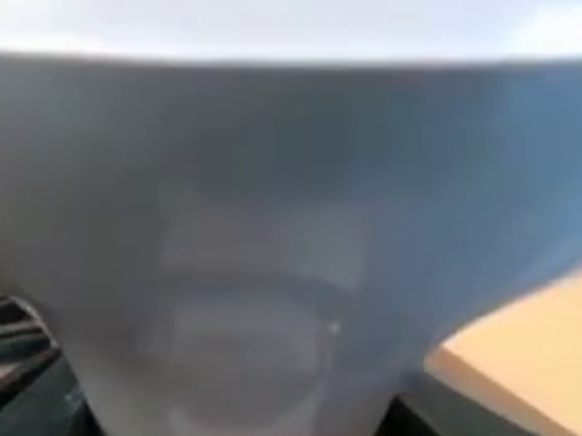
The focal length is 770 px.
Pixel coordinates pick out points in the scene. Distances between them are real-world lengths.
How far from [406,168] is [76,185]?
21mm

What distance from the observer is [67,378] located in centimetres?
8.7

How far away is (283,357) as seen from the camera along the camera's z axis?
0.063 metres

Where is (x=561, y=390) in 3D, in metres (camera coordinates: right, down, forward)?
(0.178, 0.117, 0.546)

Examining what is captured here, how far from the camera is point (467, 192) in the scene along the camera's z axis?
0.052m

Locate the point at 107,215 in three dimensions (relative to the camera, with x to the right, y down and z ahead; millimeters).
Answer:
(-13, 0, 51)

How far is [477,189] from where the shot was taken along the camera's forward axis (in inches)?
2.07

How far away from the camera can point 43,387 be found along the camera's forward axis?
0.085m

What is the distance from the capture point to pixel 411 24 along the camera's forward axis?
46 mm

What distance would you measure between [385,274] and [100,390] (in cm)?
3.1

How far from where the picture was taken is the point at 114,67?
0.144 ft

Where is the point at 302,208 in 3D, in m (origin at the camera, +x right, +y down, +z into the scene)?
(0.001, -0.001, 0.051)

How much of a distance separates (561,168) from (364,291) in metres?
0.016

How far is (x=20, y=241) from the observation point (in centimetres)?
5.4

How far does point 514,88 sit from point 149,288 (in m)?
0.028

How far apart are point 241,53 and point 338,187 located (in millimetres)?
11

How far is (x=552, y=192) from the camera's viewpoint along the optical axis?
5.4 centimetres
